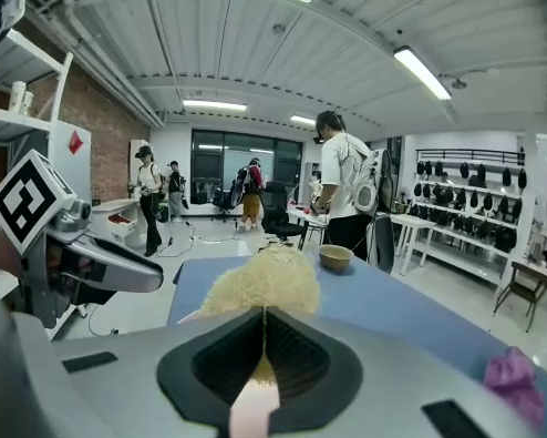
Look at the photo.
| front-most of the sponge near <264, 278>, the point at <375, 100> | the sponge near <264, 278> |
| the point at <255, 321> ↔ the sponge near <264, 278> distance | 0.04 meters |
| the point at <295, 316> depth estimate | 0.08 meters |
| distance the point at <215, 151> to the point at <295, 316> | 4.80 meters |
